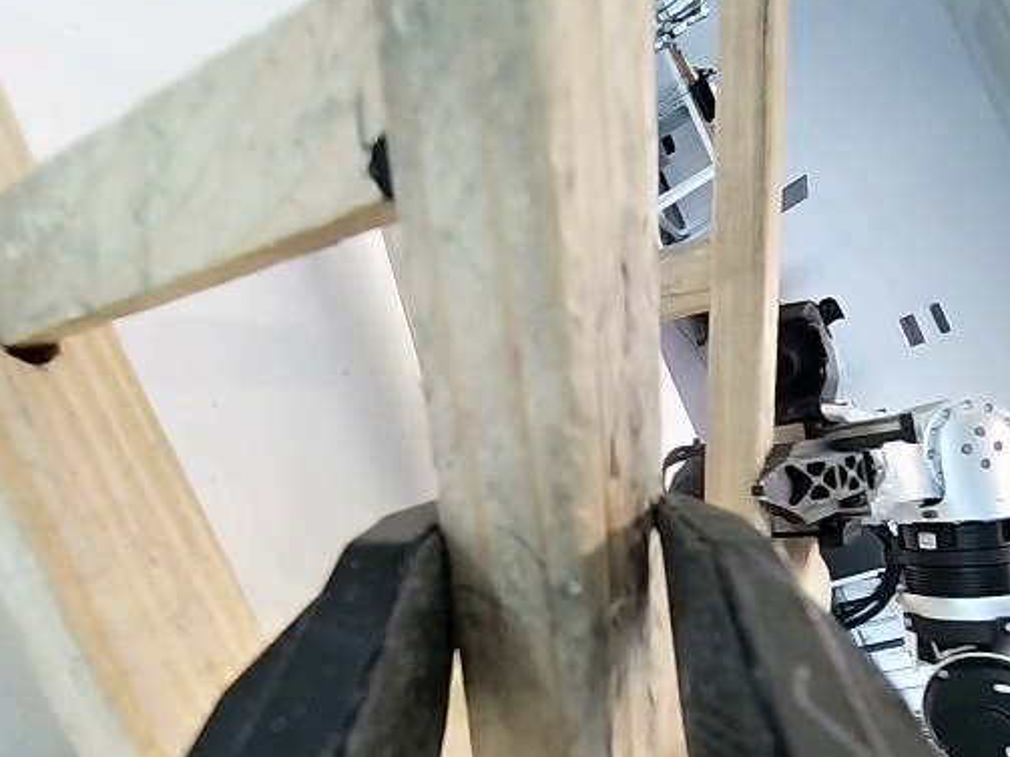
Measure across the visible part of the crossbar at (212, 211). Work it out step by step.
True span ≈ 3.0 cm
Edge pixels: (145, 100), (250, 274)
Apparent span = √((250 − 145)² + (274 − 100)²) = 203 px
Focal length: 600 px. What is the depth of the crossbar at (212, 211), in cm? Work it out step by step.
Depth = focal length × true span / apparent span = 600 × 3.0 / 203 = 8.9 cm
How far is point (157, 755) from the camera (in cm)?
11.8
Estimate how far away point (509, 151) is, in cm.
6.7
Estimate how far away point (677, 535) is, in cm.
8.0
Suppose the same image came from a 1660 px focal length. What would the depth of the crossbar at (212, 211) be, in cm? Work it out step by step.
Depth = focal length × true span / apparent span = 1660 × 3.0 / 203 = 24.5 cm
